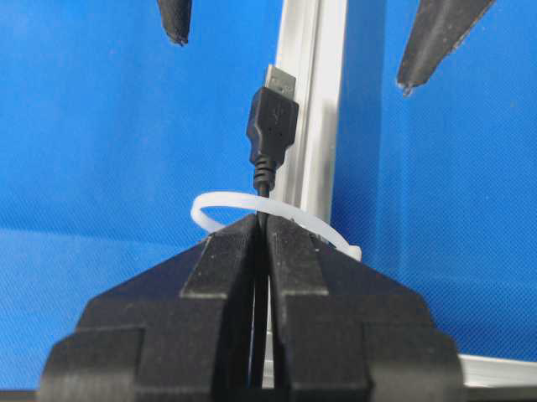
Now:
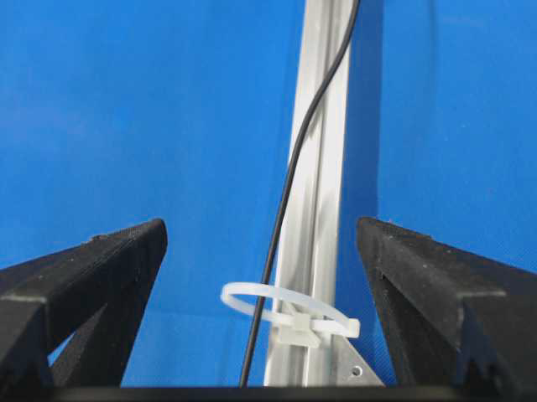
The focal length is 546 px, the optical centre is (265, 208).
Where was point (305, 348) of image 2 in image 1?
hidden
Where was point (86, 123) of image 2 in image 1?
[33, 16]
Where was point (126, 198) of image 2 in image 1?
[80, 105]
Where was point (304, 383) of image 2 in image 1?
hidden
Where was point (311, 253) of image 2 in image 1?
[302, 169]
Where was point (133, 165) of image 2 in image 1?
[90, 66]
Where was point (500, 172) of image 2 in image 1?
[523, 82]
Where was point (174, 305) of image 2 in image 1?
[138, 230]
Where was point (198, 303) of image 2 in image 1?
[166, 228]
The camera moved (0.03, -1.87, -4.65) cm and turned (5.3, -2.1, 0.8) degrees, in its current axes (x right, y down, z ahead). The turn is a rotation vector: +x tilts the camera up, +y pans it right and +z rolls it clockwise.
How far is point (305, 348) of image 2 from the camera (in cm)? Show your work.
Match in image 1: hidden, so can't triangulate
Estimated depth ≈ 25.2 cm
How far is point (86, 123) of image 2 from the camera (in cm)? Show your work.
Match in image 1: (33, 16)
Lens distortion: small
Corrected for the turn = (33, 16) rotated by (-5.3, 2.1, -0.8) degrees = (60, 76)
Disparity in y = 76 − 123 = -47 px
Pixels from centre = 76 − 208 = -132 px
Depth = (focal length × move down − pixels from centre × move ahead) / disparity = (546 × (-1.87) − (-132) × (-4.65)) / (-47) = (-1021.02 − 613.8) / (-47) = -1634.82 / (-47) = 34.8 cm
